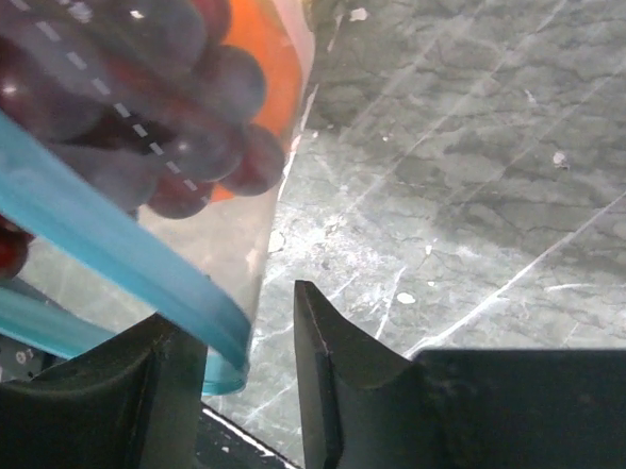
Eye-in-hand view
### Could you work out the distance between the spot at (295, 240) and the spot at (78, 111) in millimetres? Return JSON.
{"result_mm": 185}

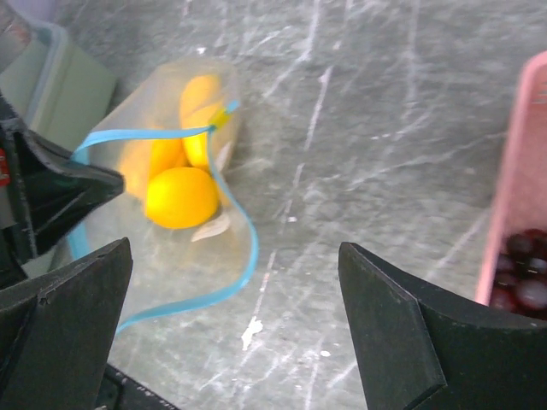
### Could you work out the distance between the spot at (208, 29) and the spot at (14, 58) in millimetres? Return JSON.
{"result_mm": 396}

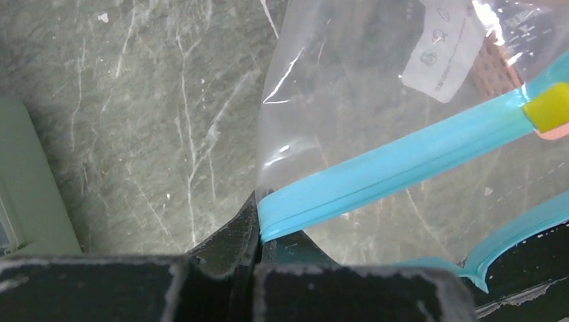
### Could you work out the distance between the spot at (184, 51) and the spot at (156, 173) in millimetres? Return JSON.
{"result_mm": 149}

